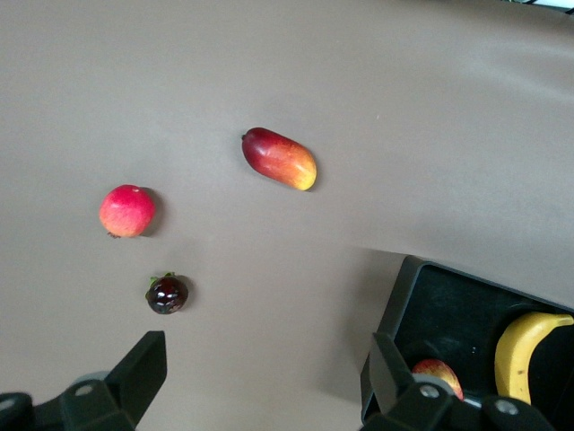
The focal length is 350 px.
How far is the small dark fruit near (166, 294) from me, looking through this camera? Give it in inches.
20.9

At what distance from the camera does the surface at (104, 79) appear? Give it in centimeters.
55.5

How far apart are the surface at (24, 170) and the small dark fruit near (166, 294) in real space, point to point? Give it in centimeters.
32.9

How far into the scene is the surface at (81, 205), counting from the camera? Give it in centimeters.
57.9

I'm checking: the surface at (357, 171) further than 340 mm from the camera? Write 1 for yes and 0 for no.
1

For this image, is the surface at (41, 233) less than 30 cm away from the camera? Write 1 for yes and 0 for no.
0

